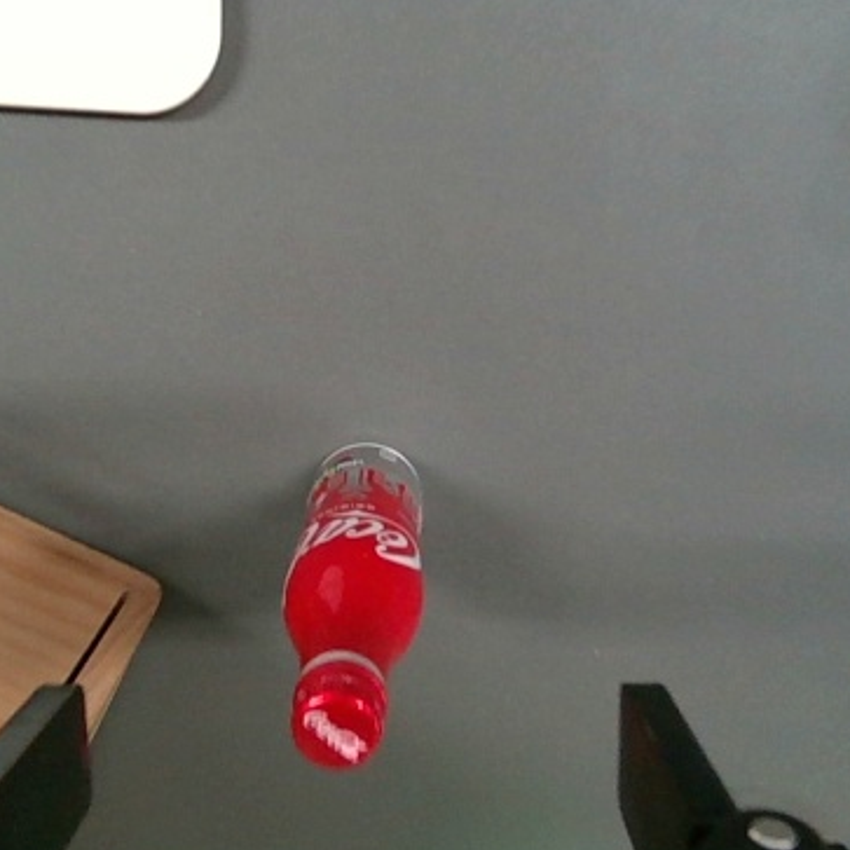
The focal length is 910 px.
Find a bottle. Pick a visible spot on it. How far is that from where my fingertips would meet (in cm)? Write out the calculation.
Where the fingertips would meet: at (342, 702), depth ~ 15.5 cm
Bottle: at (354, 591), depth ~ 30.7 cm
Ahead = object depth - fingertip depth = 30.7 - 15.5 = 15.2 cm
Right of the fingertips ~ -0.5 cm
Down from the fingertips ~ 1.4 cm
Straight-line distance = sqrt(ahead**2 + right**2 + down**2) = sqrt(15.2**2 + (-0.5)**2 + 1.4**2) = 15.3 cm
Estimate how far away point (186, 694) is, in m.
0.460
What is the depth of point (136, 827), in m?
0.484
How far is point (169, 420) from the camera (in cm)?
41.8
